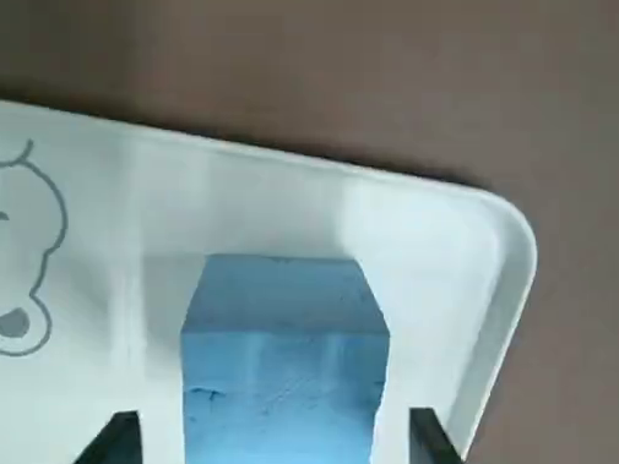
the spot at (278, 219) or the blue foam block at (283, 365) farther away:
the spot at (278, 219)
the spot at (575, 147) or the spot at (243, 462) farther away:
the spot at (575, 147)
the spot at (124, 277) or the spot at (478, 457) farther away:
the spot at (478, 457)
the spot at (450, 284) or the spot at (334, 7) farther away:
the spot at (450, 284)
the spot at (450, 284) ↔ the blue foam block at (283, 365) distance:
3.9 inches
